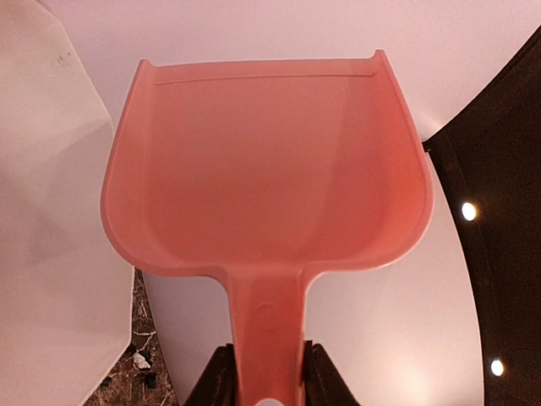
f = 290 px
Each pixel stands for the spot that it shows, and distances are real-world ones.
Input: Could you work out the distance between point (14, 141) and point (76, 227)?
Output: approx. 0.091 m
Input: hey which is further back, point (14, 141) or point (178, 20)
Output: point (178, 20)
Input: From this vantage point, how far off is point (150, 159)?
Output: approx. 0.141 m
